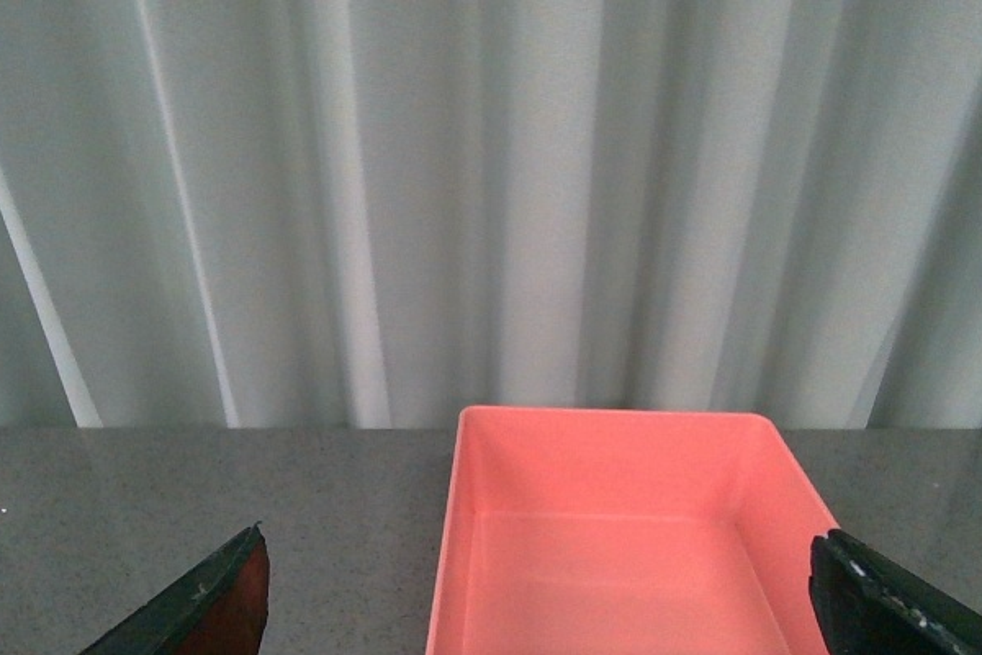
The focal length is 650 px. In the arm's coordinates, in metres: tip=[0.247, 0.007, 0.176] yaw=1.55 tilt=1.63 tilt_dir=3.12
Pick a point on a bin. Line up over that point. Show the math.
Bin: at (606, 608)
Where the gripper would land: below the picture
Offset right in the picture: about 0.079 m
Offset up in the picture: about 0.272 m
Picture right, in the arm's axes = (cos(yaw), sin(yaw)) = (cos(1.55), sin(1.55)) = (0.021, 1.000)
Picture up, in the arm's axes = (-sin(yaw), cos(yaw)) = (-1.000, 0.021)
Move = offset right * picture right + offset up * picture up = 0.079 * (0.021, 1.000) + 0.272 * (-1.000, 0.021) = (-0.270, 0.085) m
Goal = tip + move = (0.247, 0.007) + (-0.270, 0.085) = (-0.023, 0.092) m
Length of the move = sqrt((-0.270)^2 + 0.085^2) = 0.283 m
Already lined up (within 0.02 m)? 0.283 >= 0.02, so no
